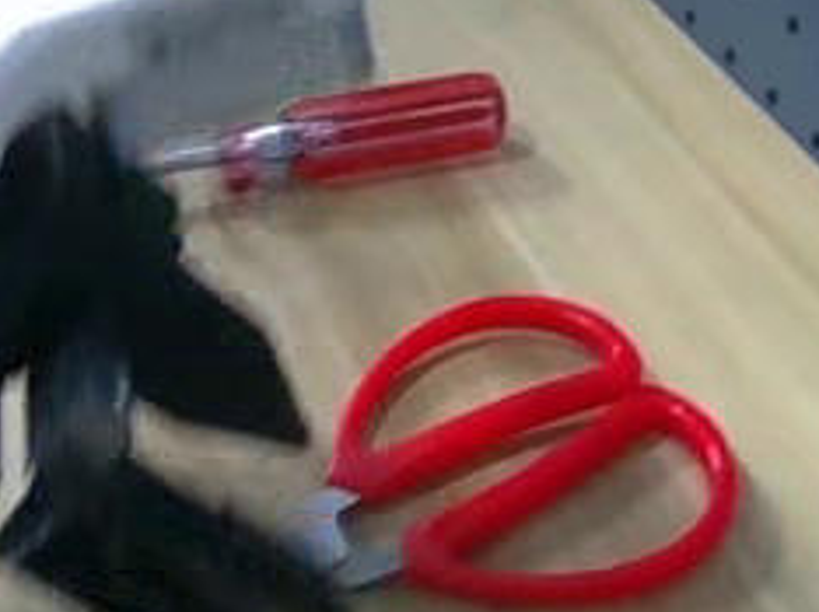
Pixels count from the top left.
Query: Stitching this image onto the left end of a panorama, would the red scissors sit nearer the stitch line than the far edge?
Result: yes
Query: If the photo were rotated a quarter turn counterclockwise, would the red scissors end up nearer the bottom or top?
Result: top
